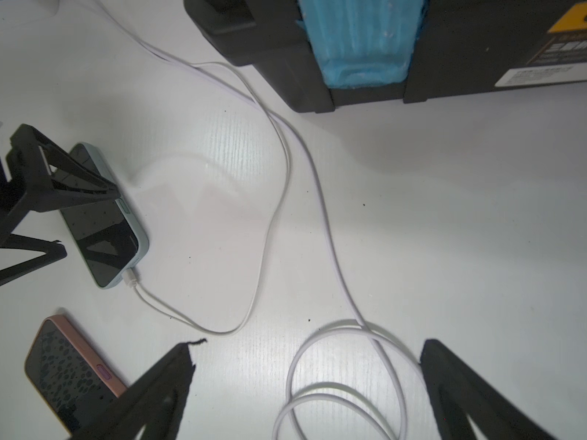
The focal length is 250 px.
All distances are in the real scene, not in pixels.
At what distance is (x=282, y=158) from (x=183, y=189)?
0.11m

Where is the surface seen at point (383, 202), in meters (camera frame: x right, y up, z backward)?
(0.073, 0.013, -0.196)

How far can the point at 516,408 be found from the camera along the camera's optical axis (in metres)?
0.06

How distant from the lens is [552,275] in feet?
0.52

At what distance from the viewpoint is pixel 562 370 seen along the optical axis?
154 mm

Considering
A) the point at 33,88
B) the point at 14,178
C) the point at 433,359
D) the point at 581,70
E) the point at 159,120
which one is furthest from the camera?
the point at 33,88

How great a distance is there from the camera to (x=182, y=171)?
260mm

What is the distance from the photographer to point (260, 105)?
0.770 feet

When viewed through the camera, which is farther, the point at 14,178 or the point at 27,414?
the point at 27,414

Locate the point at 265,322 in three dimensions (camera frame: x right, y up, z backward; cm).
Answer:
(-2.4, -8.4, -22.0)

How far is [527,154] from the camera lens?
167mm

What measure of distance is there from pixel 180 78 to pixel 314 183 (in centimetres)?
18.8

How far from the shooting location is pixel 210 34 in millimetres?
117

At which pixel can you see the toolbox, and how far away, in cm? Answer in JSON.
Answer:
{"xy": [452, 57], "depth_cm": 13.1}

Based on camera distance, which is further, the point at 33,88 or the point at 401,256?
the point at 33,88

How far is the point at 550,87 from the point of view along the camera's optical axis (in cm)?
16.5

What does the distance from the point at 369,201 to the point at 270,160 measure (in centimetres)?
9.7

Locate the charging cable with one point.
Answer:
[131, 279]

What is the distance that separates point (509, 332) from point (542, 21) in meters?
0.17
